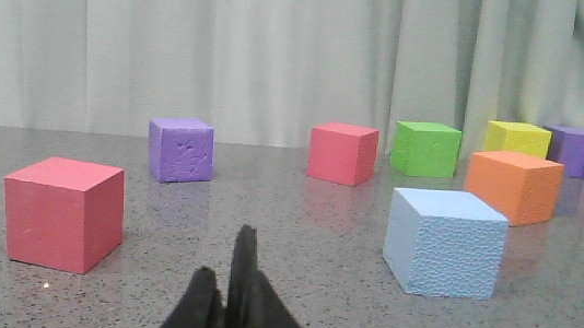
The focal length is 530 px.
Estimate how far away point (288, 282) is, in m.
0.38
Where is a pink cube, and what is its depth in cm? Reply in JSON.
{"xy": [65, 203], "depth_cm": 35.5}
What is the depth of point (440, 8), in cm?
72.4
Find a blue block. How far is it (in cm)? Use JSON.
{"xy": [446, 236], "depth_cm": 36.2}
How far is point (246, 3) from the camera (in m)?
0.74
